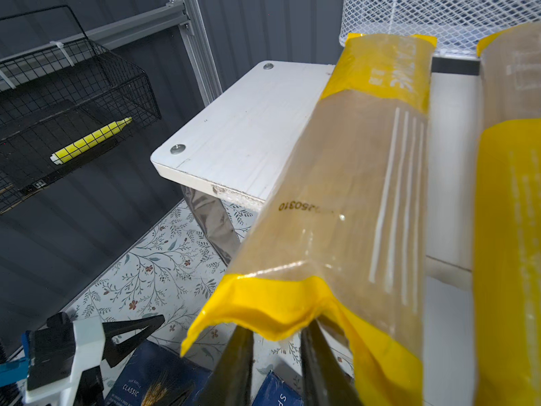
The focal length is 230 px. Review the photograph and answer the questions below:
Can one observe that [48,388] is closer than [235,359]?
No

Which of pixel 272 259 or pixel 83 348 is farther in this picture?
pixel 83 348

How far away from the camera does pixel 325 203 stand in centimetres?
9.9

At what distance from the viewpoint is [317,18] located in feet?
1.31

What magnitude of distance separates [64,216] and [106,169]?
0.12m

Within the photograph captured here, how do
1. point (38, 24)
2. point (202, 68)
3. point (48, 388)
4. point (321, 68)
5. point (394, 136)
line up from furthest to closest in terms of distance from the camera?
1. point (202, 68)
2. point (38, 24)
3. point (321, 68)
4. point (48, 388)
5. point (394, 136)

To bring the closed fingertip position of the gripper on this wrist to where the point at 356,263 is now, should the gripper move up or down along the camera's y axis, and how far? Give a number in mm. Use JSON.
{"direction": "up", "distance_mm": 28}

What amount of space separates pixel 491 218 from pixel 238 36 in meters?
0.58

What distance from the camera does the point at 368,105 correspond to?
13.5 cm

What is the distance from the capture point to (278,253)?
0.284ft

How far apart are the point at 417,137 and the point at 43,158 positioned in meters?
0.46

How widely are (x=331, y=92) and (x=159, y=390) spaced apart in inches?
16.15

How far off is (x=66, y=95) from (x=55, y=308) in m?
0.45

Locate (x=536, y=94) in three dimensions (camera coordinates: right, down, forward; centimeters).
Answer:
(16.0, -6.1, 12.9)

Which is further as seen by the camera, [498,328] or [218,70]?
[218,70]

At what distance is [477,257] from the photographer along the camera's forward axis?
0.10 meters

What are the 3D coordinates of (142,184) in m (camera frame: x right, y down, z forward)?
(-0.336, -0.047, 0.614)

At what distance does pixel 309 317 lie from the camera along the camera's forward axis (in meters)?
0.07

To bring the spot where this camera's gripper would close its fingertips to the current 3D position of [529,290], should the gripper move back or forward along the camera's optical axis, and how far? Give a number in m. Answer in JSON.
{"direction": "back", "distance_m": 0.019}

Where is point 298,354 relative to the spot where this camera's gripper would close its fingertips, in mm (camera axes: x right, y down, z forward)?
(46, 192, 294)

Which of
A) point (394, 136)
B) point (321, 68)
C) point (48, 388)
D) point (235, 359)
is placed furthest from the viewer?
point (321, 68)

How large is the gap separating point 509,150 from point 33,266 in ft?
2.40

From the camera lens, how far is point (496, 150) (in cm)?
11.9

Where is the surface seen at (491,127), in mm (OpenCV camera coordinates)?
(134, -43, 132)

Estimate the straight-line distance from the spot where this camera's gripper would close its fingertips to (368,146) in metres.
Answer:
0.09

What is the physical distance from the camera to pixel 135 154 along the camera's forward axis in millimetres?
571

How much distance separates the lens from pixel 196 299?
47.5 centimetres
